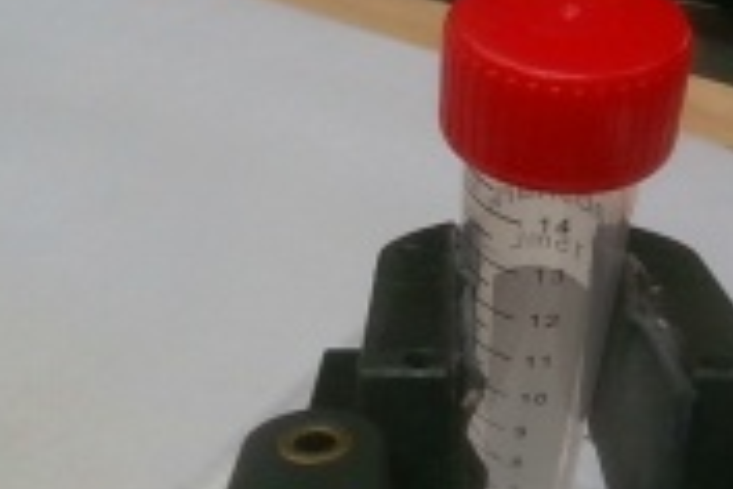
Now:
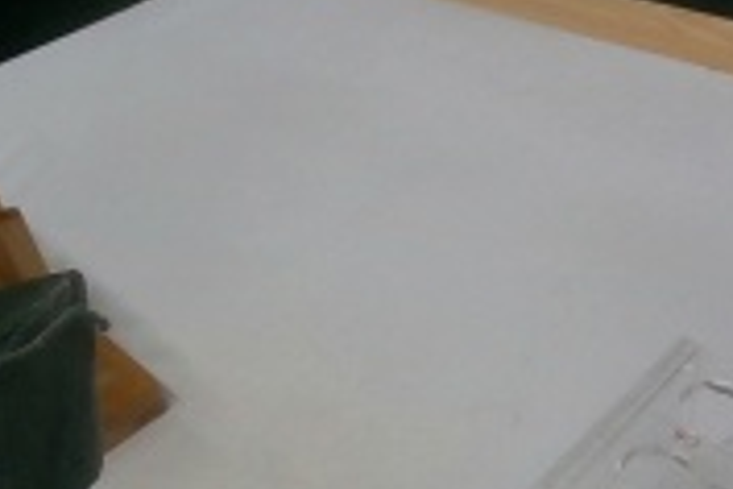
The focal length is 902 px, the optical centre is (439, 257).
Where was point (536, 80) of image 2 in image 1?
[308, 69]
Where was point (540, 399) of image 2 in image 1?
[284, 372]
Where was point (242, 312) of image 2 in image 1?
out of view
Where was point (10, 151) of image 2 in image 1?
out of view
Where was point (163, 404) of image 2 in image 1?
out of view
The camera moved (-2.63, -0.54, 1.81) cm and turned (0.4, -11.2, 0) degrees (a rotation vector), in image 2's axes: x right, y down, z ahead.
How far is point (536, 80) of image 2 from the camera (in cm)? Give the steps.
Same point in image 1: (308, 69)
Lens distortion: small
With the camera's turn undone = (308, 69) rotated by (-0.4, 11.2, 0) degrees = (485, 77)
Parallax in x = 485 − 536 = -51 px
Pixels from centre = 485 − 439 = 46 px
Depth = (focal length × move right − pixels from centre × move ahead) / parallax = (902 × (-2.63) − 46 × 1.81) / (-51) = (-2372.26 − 83.26) / (-51) = -2455.52 / (-51) = 48.1 cm
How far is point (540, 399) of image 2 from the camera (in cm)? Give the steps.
Same point in image 1: (284, 372)
Lens distortion: small
With the camera's turn undone = (284, 372) rotated by (-0.4, 11.2, 0) degrees = (462, 377)
Parallax in x = 462 − 540 = -78 px
Pixels from centre = 462 − 439 = 23 px
Depth = (focal length × move right − pixels from centre × move ahead) / parallax = (902 × (-2.63) − 23 × 1.81) / (-78) = (-2372.26 − 41.63) / (-78) = -2413.89 / (-78) = 30.9 cm
